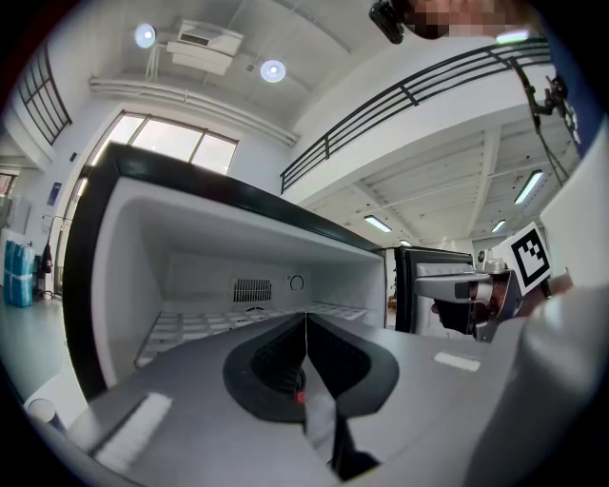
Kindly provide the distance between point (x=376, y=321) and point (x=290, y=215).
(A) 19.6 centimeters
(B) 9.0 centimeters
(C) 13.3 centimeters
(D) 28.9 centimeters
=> D
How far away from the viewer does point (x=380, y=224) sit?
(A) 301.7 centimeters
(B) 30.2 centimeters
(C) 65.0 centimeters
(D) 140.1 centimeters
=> A
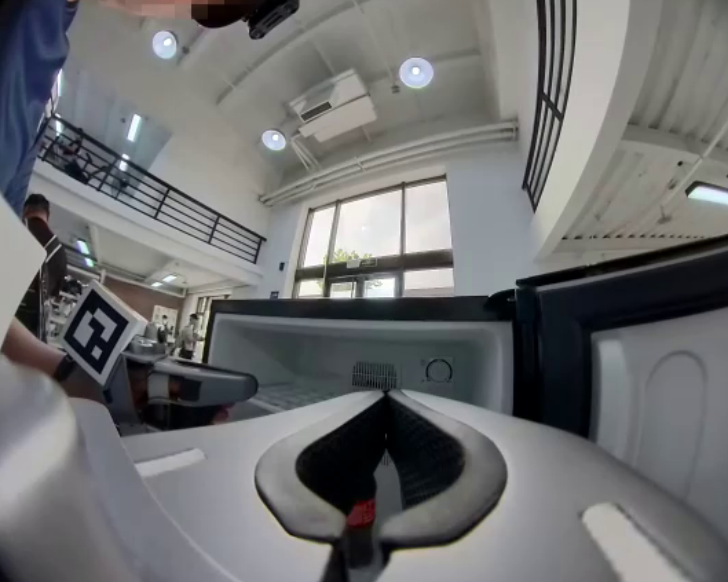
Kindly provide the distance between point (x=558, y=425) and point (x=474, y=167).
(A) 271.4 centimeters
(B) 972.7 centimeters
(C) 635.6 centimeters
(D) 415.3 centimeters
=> D
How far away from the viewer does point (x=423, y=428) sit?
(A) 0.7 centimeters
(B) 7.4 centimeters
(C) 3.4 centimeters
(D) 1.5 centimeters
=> B
